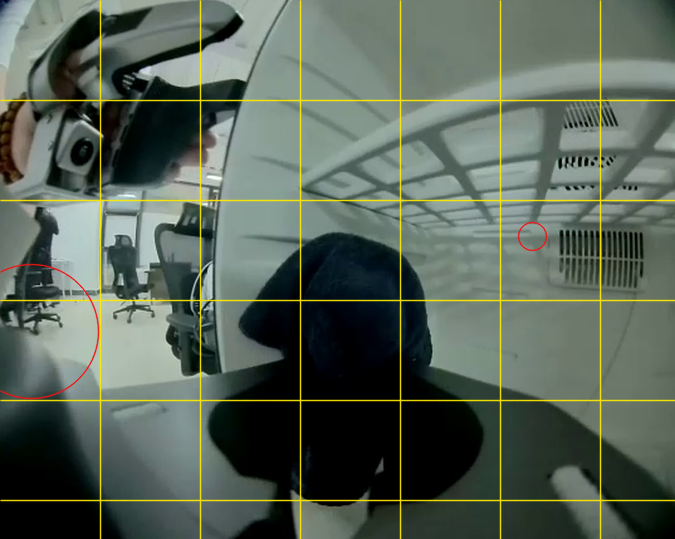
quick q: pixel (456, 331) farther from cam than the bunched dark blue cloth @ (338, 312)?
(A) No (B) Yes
B
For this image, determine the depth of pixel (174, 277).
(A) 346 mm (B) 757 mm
B
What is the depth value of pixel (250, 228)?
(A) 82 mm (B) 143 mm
A
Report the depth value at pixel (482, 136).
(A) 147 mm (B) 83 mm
A
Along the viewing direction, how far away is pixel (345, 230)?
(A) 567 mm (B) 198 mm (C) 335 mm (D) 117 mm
D
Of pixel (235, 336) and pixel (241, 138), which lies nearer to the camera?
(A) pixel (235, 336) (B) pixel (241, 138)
B
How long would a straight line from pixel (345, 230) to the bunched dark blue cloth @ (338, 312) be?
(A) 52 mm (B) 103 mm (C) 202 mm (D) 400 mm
A
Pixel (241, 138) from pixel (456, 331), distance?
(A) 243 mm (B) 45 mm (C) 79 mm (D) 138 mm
A
